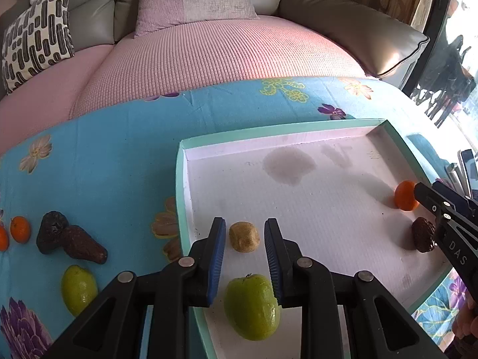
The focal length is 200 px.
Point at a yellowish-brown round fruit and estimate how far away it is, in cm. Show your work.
Position in the image: (243, 234)
Edges: (240, 221), (248, 252)
Span in the image = sqrt((248 - 240)^2 + (252 - 221)^2) = 32 px
True span: about 2.5 cm
Depth = focal length * true span / span in the image = 200 * 2.5 / 32 = 15.6 cm
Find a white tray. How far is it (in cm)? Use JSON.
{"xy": [328, 179], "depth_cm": 21.0}
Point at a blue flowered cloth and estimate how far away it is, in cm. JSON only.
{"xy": [103, 168], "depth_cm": 20.1}
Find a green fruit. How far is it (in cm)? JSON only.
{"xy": [251, 305], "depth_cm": 10.8}
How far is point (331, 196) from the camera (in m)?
0.198
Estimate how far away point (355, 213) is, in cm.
18.7
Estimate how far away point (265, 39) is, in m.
0.409
